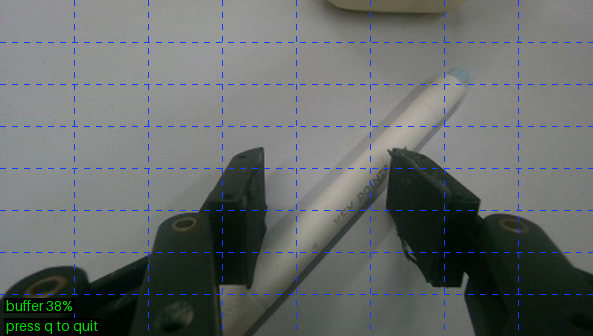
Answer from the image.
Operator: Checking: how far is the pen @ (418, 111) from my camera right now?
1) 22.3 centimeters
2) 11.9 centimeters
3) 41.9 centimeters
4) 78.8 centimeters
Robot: 2
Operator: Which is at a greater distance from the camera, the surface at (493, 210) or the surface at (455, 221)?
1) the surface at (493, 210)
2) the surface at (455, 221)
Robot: 1
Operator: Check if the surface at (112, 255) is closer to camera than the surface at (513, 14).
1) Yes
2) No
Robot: 1
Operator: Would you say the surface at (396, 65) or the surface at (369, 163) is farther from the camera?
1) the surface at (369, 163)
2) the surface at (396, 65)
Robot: 2
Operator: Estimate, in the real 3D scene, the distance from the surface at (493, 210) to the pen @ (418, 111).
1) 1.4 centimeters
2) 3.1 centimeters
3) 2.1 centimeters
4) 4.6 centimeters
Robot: 4
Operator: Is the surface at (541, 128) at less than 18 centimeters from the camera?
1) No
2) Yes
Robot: 2
